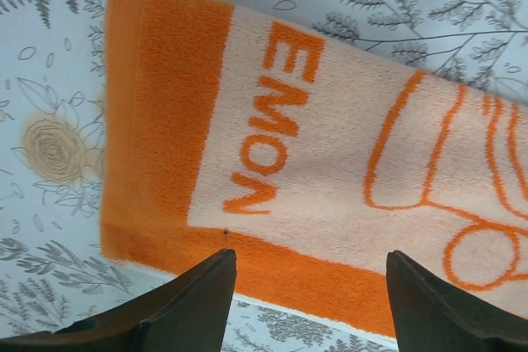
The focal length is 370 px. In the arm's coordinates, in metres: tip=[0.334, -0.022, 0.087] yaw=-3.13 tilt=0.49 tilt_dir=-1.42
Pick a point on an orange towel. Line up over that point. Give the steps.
Orange towel: at (303, 155)
Where the gripper would land: (322, 195)
Gap right in the image ≈ -0.012 m
Gap up in the image ≈ 0.024 m
Image right, in the arm's axes = (cos(yaw), sin(yaw)) = (cos(-3.13), sin(-3.13)) = (-1.000, -0.012)
Image up, in the arm's axes = (-sin(yaw), cos(yaw)) = (0.012, -1.000)
Move = gap right * image right + gap up * image up = -0.012 * (-1.000, -0.012) + 0.024 * (0.012, -1.000) = (0.012, -0.024) m
Target = tip + move = (0.334, -0.022) + (0.012, -0.024) = (0.346, -0.046) m
Distance to move = sqrt(0.012^2 + (-0.024)^2) = 0.027 m
Lined up before moving (within 0.02 m)? 0.027 >= 0.02, so no
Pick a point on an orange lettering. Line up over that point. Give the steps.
Orange lettering: at (303, 42)
Where the gripper would land: (322, 195)
Gap right in the image ≈ -0.010 m
Gap up in the image ≈ 0.083 m
Image right, in the arm's axes = (cos(yaw), sin(yaw)) = (cos(-3.13), sin(-3.13)) = (-1.000, -0.012)
Image up, in the arm's axes = (-sin(yaw), cos(yaw)) = (0.012, -1.000)
Move = gap right * image right + gap up * image up = -0.010 * (-1.000, -0.012) + 0.083 * (0.012, -1.000) = (0.011, -0.083) m
Target = tip + move = (0.334, -0.022) + (0.011, -0.083) = (0.345, -0.105) m
Distance to move = sqrt(0.011^2 + (-0.083)^2) = 0.084 m
Lined up before moving (within 0.02 m)? 0.084 >= 0.02, so no
